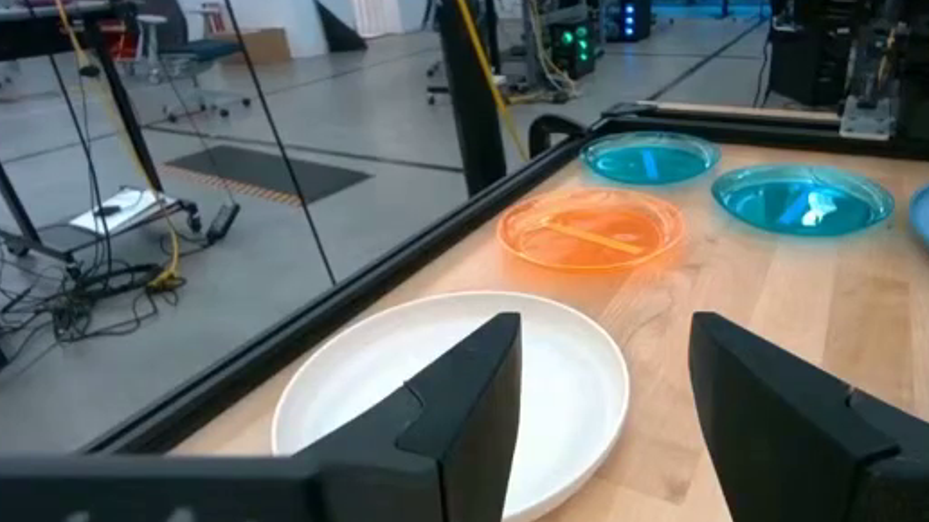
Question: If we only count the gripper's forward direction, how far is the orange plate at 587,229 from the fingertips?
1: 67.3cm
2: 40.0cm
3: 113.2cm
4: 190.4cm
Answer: 2: 40.0cm

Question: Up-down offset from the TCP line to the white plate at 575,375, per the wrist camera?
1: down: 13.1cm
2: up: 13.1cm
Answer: 1: down: 13.1cm

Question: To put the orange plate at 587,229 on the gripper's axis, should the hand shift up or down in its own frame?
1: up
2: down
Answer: 2: down

